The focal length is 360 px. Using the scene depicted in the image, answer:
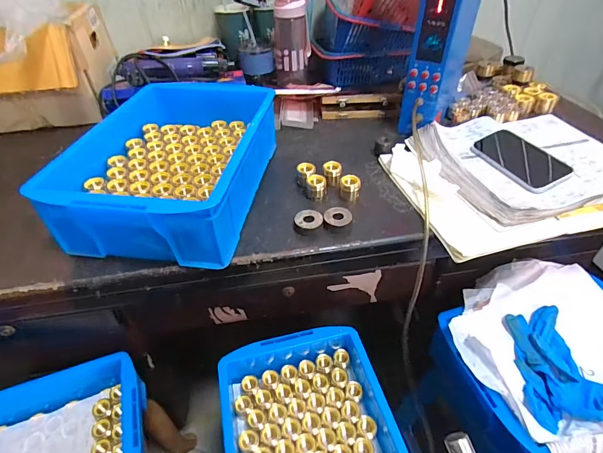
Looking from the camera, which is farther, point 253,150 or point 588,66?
point 588,66

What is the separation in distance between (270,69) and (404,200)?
0.492 m

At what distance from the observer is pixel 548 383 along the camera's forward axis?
53.6 cm

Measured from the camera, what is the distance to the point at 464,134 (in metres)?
0.676

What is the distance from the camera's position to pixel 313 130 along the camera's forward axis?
2.382ft

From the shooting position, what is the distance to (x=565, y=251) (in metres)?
0.735

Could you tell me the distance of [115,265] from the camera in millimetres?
471

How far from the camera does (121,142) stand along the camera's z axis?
1.873 feet

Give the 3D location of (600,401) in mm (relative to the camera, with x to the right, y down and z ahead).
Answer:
(417, 245, 500)

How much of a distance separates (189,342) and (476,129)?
766 mm

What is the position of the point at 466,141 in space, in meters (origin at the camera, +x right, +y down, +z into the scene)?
(0.299, -0.154, 0.649)

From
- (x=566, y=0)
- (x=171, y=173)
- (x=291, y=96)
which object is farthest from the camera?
(x=566, y=0)

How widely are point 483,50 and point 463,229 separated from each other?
62.9cm

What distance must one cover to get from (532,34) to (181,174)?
1056mm

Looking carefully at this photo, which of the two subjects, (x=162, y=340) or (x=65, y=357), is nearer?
(x=65, y=357)

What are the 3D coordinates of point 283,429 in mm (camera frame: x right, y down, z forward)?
(-28, 313, 550)

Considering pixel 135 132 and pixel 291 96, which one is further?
pixel 291 96

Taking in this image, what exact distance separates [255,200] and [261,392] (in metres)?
0.316

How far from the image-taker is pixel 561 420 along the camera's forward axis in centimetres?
50.7

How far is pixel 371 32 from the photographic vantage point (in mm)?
789

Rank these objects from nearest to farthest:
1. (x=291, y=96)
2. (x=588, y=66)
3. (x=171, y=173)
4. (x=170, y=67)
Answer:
1. (x=171, y=173)
2. (x=170, y=67)
3. (x=291, y=96)
4. (x=588, y=66)

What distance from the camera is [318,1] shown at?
32.66 inches

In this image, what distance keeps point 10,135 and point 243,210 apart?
58.4cm
